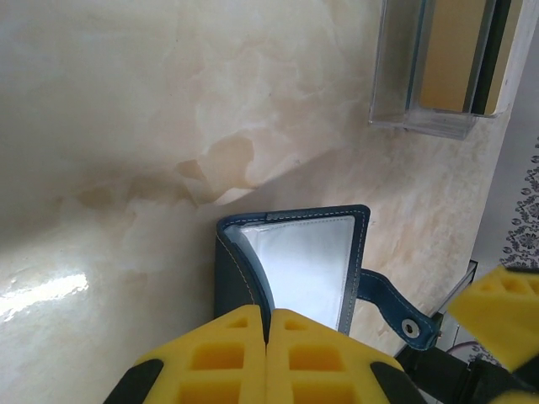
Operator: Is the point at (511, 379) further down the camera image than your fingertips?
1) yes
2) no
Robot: 1
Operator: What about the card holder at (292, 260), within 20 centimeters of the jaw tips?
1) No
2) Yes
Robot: 2
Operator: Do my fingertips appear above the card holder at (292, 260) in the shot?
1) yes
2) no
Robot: 2
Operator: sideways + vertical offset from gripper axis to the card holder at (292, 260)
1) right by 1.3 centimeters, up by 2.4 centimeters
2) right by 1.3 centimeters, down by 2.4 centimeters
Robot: 2
